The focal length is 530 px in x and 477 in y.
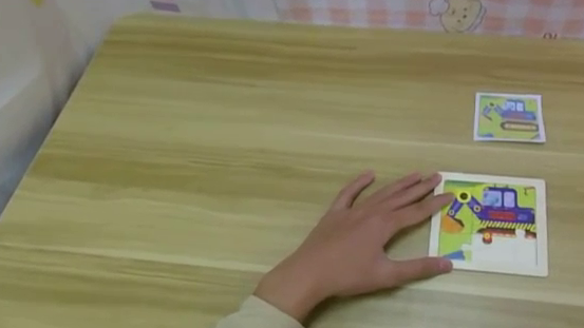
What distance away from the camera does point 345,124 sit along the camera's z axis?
57.4cm

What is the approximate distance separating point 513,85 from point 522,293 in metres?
0.26

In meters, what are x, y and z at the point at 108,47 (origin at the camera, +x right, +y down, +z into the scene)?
(-0.217, -0.158, 0.694)

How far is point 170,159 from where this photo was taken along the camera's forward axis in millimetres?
592

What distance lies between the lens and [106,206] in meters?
0.57

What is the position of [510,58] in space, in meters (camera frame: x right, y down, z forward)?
(0.255, -0.138, 0.584)

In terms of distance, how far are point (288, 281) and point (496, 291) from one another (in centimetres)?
18.4

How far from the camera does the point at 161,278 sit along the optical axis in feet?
1.70

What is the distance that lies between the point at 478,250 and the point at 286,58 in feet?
1.10

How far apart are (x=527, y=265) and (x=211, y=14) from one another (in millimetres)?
501

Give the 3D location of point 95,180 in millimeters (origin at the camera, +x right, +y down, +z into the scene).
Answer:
(-198, 19, 597)

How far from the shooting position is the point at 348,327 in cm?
45.7

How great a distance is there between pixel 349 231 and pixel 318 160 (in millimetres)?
123

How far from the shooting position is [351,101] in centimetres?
58.9

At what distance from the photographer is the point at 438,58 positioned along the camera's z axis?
0.60m

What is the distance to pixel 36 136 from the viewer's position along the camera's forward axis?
65.1cm

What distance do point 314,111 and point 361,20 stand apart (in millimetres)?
155

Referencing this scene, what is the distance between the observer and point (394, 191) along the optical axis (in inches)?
19.79
